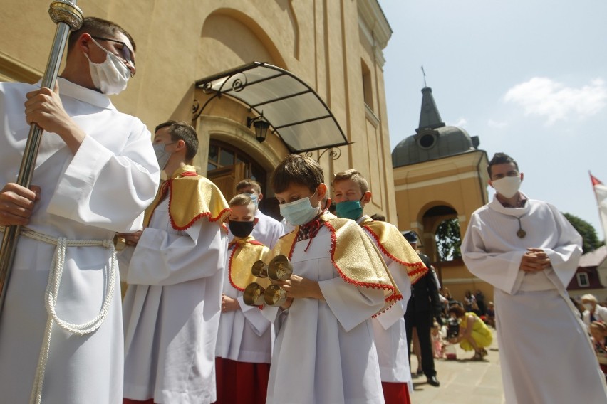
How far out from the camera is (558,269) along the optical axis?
10.4ft

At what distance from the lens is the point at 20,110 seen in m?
1.52

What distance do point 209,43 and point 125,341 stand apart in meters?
5.55

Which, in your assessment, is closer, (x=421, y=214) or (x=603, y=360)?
(x=603, y=360)

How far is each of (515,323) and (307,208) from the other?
2299 mm

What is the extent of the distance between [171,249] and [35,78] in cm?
262

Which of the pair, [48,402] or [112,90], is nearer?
[48,402]

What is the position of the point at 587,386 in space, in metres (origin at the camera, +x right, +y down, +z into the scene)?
(2.14, 1.40, 2.95)

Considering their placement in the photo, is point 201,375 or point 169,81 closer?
point 201,375

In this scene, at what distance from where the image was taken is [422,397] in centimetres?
468

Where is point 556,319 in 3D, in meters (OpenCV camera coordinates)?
(2.03, 0.95, 3.14)

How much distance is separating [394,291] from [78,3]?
15.1 feet

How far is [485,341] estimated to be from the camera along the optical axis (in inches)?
306

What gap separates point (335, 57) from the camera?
11.3m

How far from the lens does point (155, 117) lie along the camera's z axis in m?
5.03

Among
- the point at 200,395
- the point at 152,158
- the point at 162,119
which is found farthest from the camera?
the point at 162,119

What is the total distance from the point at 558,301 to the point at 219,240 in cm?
276

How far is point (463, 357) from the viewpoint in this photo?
8375 millimetres

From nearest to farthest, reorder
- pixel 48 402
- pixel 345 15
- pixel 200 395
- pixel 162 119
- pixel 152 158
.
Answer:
pixel 48 402, pixel 152 158, pixel 200 395, pixel 162 119, pixel 345 15

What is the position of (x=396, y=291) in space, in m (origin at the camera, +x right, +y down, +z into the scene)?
(0.49, 0.48, 2.06)

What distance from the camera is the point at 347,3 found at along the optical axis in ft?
42.1

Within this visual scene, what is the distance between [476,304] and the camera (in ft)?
60.6

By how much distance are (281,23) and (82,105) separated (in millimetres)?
7946
